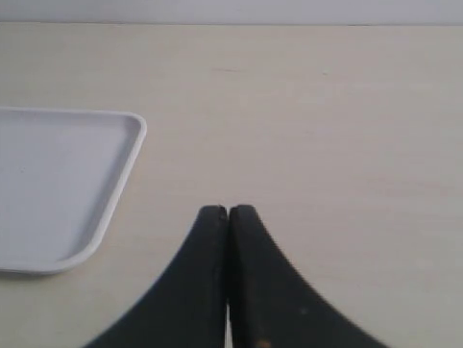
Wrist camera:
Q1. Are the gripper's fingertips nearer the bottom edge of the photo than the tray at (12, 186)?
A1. Yes.

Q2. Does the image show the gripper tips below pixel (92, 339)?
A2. No.

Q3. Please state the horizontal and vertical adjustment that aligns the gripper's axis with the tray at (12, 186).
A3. 173 mm left, 125 mm down.

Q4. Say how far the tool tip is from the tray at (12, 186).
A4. About 327 mm.

